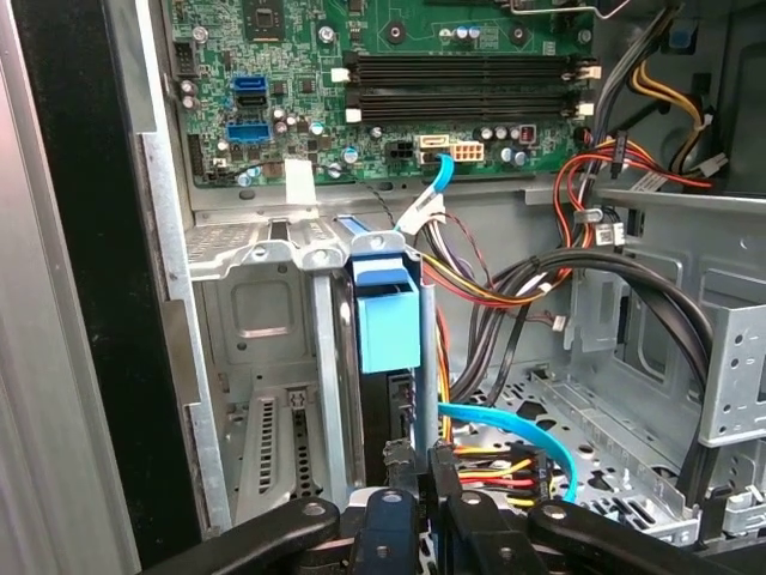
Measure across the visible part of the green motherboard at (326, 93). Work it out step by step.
Actual size ≈ 23.7 cm
Opposite edges: (178, 93), (582, 93)
Apparent size = 582 − 178 = 404 px
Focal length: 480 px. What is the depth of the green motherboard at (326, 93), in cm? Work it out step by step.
Depth = focal length × actual size / apparent size = 480 × 23.7 / 404 = 28.2 cm
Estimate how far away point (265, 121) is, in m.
0.267
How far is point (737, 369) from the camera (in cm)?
19.3
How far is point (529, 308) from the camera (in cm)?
35.4
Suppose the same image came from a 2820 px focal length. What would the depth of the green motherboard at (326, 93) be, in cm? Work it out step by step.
Depth = focal length × actual size / apparent size = 2820 × 23.7 / 404 = 165.4 cm
